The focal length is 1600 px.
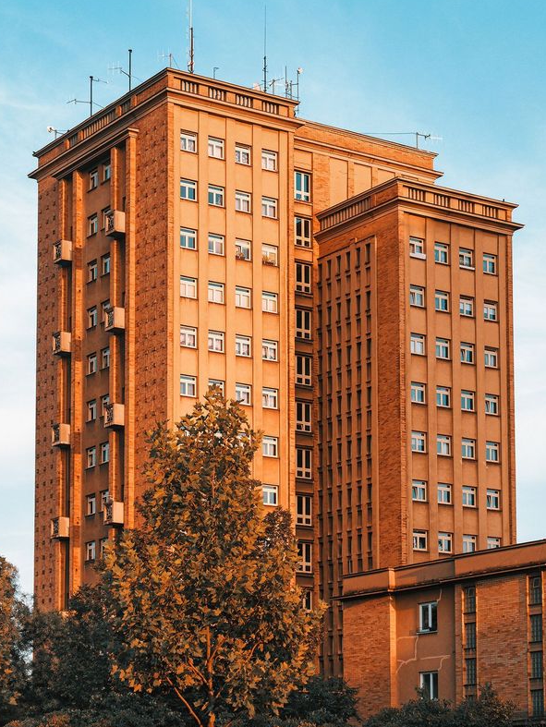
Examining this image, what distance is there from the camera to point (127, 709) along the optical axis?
59.3 m

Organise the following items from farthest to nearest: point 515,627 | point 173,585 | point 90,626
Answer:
point 90,626 > point 515,627 > point 173,585

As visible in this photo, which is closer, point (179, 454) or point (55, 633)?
point (179, 454)

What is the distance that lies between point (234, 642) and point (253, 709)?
2.17 meters

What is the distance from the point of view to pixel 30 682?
72.6 meters

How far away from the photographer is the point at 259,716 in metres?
54.2

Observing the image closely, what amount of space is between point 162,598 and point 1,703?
20467 millimetres

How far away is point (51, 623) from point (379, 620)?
17.8 m

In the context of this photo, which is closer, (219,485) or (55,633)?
(219,485)

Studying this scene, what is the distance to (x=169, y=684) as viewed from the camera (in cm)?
4833

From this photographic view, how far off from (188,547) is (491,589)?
15.4 meters

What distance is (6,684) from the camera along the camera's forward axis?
59249 millimetres

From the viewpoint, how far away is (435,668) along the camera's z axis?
6268cm

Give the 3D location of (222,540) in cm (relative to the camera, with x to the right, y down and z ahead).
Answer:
(-153, 535, 4819)

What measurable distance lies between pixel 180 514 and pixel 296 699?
17562 mm

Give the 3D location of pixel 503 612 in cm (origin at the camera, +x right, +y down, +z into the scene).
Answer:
(845, 913, 5853)

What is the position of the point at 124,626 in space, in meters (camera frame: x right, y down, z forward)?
(-4.37, 7.73, 46.87)

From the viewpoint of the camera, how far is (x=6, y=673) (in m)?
59.6

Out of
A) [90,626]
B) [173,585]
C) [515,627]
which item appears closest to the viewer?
[173,585]

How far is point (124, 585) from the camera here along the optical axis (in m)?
46.7

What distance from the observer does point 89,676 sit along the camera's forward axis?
68.6m

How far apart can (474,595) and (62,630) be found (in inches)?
870

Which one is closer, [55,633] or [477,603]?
[477,603]
